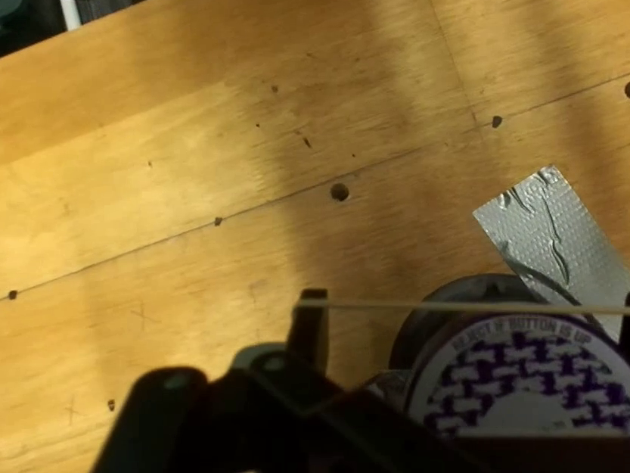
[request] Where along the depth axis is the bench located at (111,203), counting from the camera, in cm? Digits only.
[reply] 33.0
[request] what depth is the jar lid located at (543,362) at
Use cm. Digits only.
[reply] 14.7
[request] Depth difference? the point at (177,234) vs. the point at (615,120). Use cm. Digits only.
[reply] 4.8
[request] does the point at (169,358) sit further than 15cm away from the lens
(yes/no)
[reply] Yes
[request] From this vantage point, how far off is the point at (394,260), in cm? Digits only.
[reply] 28.9
